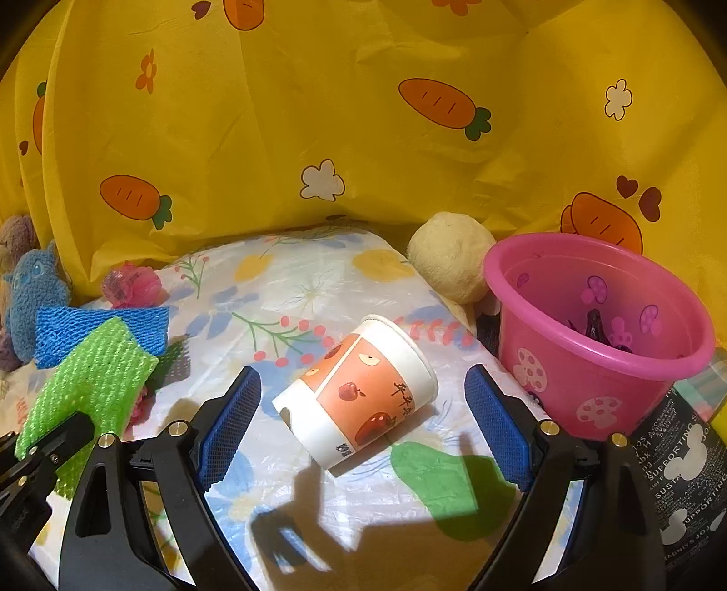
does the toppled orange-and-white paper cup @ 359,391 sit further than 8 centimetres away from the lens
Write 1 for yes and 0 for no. 1
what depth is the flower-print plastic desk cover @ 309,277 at Around 33 centimetres.
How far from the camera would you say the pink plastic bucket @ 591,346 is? About 11 centimetres from the camera.
